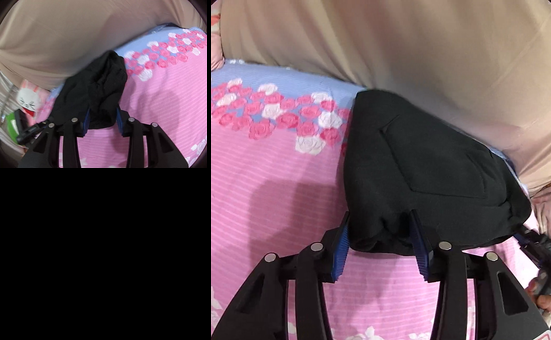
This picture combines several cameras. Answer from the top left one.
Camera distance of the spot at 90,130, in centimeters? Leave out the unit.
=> 17.0
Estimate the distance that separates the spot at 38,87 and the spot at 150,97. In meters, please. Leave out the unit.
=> 0.860
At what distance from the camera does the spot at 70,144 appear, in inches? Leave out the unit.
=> 1.7
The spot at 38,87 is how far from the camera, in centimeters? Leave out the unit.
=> 58.9
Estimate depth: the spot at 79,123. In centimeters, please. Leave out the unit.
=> 7.3
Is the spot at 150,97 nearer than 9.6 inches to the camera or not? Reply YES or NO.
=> YES
